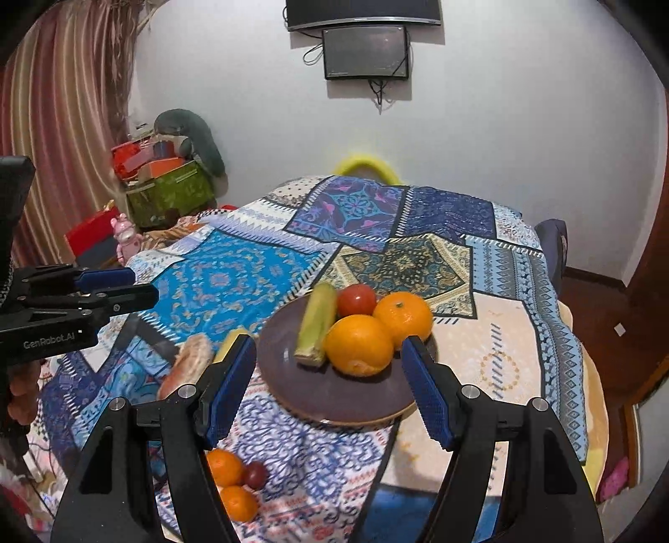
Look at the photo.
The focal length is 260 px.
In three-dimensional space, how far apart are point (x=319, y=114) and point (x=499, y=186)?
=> 99.7 centimeters
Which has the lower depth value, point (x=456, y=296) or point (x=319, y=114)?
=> Point (x=456, y=296)
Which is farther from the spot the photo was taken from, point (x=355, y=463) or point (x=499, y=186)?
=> Point (x=499, y=186)
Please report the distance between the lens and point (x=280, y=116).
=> 118.3 centimeters
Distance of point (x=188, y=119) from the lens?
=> 115.0 centimeters
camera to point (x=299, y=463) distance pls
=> 18.0 centimeters
